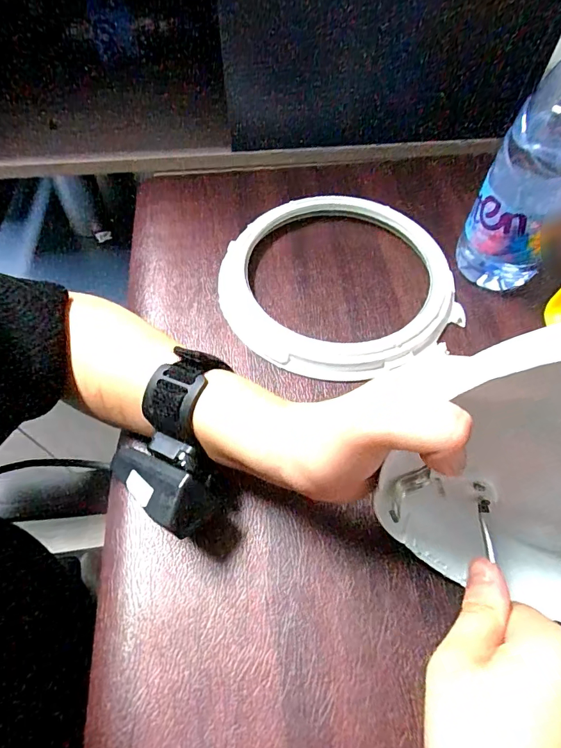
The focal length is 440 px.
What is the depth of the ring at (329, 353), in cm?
38.5
